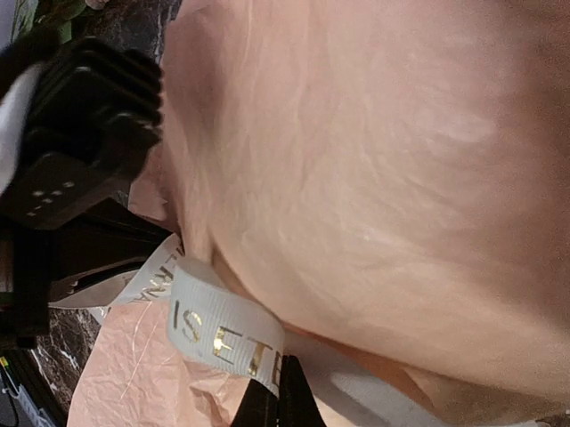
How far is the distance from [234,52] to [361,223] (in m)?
0.11

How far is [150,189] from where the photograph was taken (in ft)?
0.57

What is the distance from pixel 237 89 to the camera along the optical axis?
137mm

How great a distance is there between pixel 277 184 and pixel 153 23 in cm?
18.3

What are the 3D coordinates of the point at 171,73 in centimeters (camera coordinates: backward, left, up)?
(-17.0, 6.6, 8.9)

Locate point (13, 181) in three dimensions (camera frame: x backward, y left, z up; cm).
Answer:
(-4.1, 4.7, 0.6)

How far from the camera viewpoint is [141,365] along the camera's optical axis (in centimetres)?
15.2

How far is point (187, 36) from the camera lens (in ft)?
0.54

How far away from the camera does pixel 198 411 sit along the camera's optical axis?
0.12m

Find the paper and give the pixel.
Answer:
[374,178]

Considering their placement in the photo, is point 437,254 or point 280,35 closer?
point 437,254

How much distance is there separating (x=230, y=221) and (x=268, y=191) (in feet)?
0.08

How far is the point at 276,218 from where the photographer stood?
0.385 ft

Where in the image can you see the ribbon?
[218,334]

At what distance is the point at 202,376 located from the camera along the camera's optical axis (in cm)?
11.8

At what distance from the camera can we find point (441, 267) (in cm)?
8.0

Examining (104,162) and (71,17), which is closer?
(104,162)

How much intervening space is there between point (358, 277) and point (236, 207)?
2.47 inches

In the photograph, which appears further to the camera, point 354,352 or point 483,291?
point 354,352
